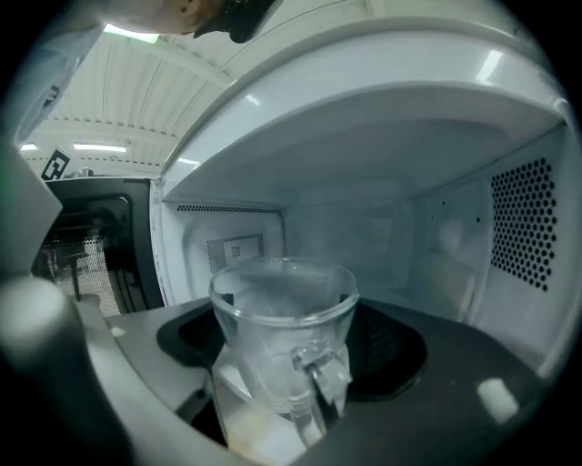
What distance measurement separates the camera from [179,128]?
75.20 inches
